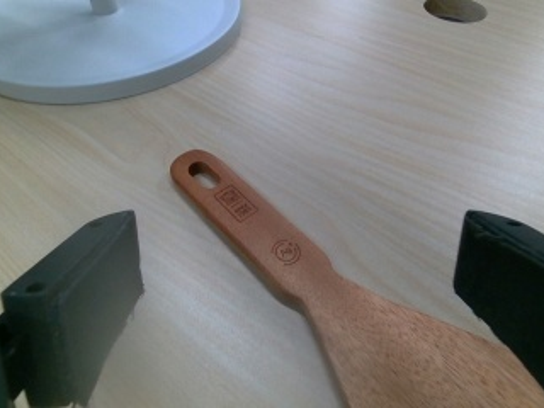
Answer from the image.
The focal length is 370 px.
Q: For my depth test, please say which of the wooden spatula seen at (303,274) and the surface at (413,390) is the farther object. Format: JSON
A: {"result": "wooden spatula seen at (303,274)"}
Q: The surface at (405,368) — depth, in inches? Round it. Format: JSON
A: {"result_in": 5}
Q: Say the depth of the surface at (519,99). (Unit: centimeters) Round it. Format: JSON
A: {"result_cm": 23}
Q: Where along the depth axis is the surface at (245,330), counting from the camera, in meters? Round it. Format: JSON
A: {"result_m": 0.14}
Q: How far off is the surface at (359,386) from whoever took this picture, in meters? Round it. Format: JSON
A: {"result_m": 0.12}
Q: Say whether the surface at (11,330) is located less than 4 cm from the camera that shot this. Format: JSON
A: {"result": false}
